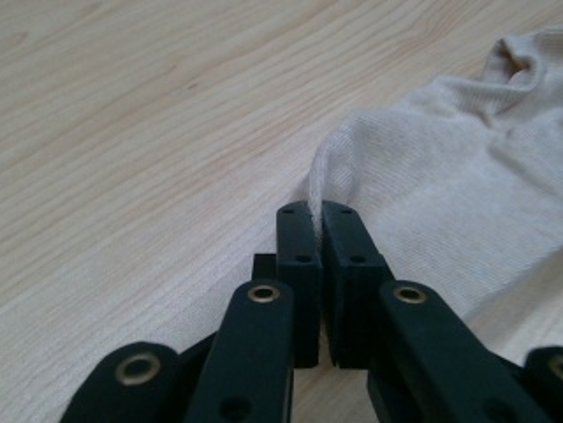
> Which is closest to the camera between the point at (x=36, y=404) and the point at (x=498, y=69)?
point at (x=36, y=404)
> distance camera the point at (x=238, y=314)
I need it in cm. Roughly is fine. Digits only.
7
> Which is closest to the camera between the point at (x=400, y=305) and the point at (x=555, y=43)?
point at (x=400, y=305)
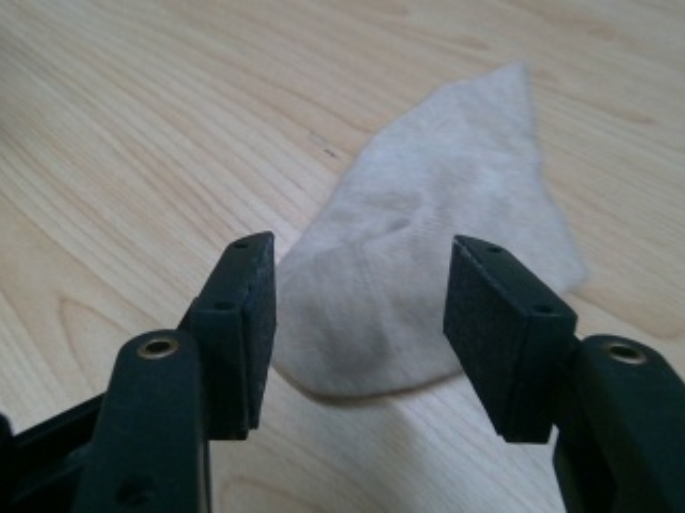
> Which is closest to the camera between the point at (x=5, y=240) and the point at (x=215, y=45)?
point at (x=5, y=240)
> distance camera the point at (x=88, y=283)
I need it in cm. Roughly is fine. Digits only.
14
> Which is closest to the camera between the point at (x=191, y=332) and the point at (x=103, y=144)?
point at (x=191, y=332)
